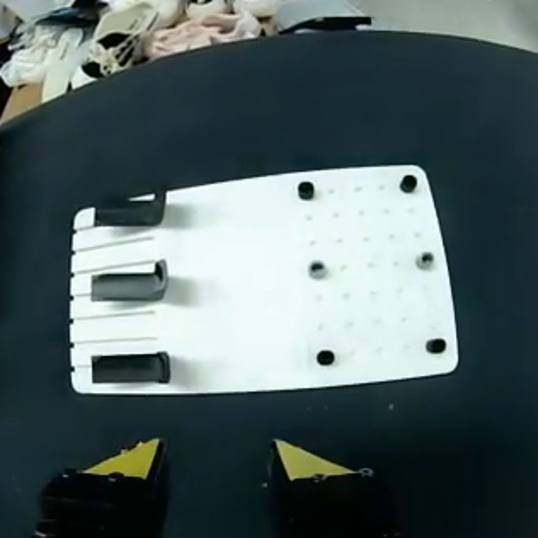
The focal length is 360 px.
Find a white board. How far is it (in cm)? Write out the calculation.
Pixel: (263, 305)
Endpoints: (249, 179), (267, 390)
Apparent size = √((267 − 249)² + (390 − 179)²) = 212 px
Actual size ≈ 15.9 cm
Depth = focal length × actual size ÷ apparent size = 360 × 15.9 ÷ 212 = 27.0 cm
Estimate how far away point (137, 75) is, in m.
0.325
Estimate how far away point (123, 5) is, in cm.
56.2
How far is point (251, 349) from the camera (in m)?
0.249
